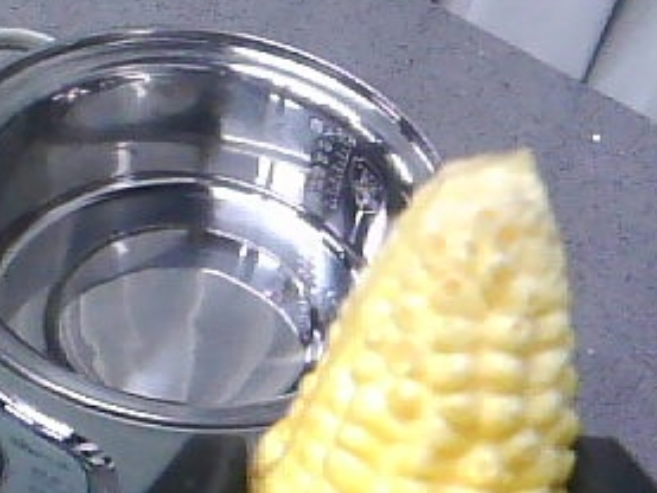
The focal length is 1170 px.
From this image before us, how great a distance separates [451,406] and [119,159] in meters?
0.512

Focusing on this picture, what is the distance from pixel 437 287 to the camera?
107 millimetres

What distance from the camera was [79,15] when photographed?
0.793 meters

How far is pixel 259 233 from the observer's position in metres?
0.613

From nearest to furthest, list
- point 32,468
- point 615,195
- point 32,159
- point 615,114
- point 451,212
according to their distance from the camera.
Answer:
point 451,212 < point 32,468 < point 32,159 < point 615,195 < point 615,114

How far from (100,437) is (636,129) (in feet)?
1.677

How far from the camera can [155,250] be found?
2.014 ft

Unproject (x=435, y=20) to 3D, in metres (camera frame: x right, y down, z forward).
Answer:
(0.079, -0.170, 0.865)

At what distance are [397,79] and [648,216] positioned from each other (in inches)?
7.78

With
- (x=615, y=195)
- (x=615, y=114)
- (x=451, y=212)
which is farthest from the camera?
(x=615, y=114)

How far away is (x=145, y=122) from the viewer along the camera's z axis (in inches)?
23.32

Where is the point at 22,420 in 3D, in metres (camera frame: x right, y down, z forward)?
(-0.115, 0.065, 0.448)

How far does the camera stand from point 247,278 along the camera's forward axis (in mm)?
616

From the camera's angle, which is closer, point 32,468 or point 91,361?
point 32,468

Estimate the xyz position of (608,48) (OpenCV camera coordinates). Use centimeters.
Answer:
(20.3, -14.4, 83.1)

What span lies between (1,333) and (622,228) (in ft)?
1.424

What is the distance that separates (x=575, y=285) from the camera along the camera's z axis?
2.312ft

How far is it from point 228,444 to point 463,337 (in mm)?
25

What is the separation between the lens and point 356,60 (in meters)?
0.815

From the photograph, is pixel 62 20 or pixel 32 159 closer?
pixel 32 159

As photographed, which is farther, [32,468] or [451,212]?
[32,468]

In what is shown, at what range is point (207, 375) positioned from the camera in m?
0.574

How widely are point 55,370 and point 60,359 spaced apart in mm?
116
